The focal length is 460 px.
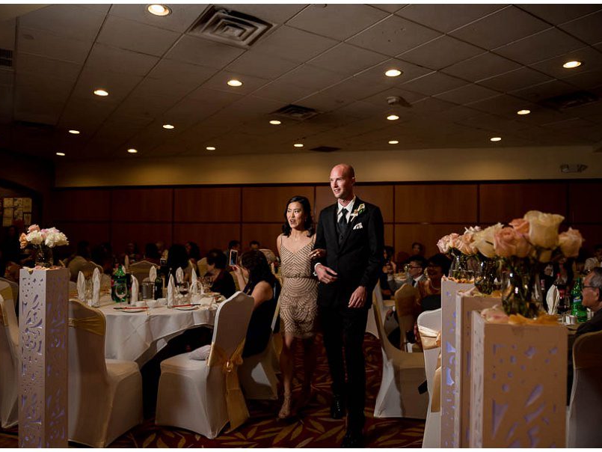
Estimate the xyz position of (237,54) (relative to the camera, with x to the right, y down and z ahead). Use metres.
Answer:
(-0.62, -1.68, 4.51)

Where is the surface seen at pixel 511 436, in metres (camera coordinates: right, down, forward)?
(0.58, 0.58, 1.27)

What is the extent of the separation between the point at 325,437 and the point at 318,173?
24.6 feet

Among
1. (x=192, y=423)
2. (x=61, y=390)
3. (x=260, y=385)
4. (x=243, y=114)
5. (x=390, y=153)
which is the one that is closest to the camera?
(x=61, y=390)

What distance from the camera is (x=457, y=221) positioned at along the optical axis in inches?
382

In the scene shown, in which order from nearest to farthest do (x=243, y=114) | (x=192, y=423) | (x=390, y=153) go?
(x=192, y=423)
(x=243, y=114)
(x=390, y=153)

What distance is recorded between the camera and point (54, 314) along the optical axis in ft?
8.05

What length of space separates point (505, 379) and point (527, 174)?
29.7 feet

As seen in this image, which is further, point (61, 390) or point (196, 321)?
point (196, 321)

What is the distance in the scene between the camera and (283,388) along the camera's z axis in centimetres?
395

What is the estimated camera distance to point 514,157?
932cm

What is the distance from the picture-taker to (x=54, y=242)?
2545 millimetres

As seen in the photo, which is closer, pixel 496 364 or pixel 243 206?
pixel 496 364

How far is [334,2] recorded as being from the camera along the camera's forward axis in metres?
3.45

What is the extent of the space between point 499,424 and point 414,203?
880 cm

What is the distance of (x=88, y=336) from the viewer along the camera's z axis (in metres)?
2.75

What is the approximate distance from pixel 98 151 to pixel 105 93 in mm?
4581

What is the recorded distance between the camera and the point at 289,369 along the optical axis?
3.35m

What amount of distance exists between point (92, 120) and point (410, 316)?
5712mm

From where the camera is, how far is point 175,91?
5.69 metres

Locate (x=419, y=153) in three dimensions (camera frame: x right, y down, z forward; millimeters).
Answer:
(2483, -1509, 9688)

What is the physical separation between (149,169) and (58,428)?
909cm

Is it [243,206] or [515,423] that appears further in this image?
[243,206]
